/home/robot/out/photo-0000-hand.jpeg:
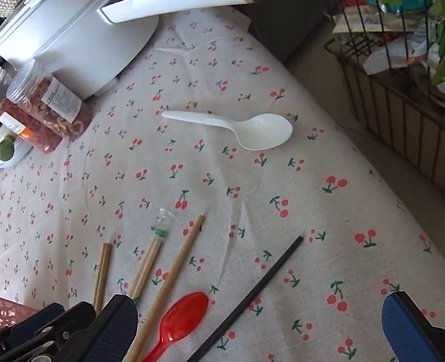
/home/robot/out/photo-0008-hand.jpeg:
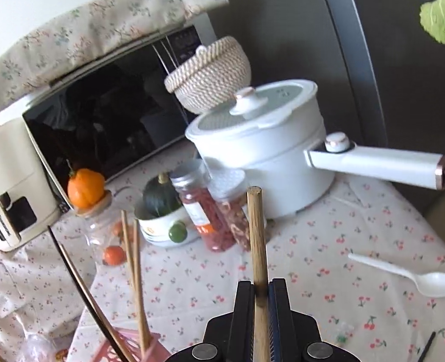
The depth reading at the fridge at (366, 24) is 52 cm.
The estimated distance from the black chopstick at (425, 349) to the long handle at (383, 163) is 24 cm.
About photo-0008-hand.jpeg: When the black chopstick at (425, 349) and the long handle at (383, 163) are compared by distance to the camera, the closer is the black chopstick.
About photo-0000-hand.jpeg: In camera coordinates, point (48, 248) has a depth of 33 cm.
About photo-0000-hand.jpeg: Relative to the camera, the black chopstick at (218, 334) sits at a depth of 19 cm.
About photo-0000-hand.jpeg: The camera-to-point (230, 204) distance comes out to 24 cm.
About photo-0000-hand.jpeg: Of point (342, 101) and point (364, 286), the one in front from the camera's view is point (364, 286).
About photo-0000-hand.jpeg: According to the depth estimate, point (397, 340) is 8 cm from the camera.
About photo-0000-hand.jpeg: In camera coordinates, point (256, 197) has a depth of 23 cm.
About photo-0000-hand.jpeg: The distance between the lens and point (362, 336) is 15 cm.
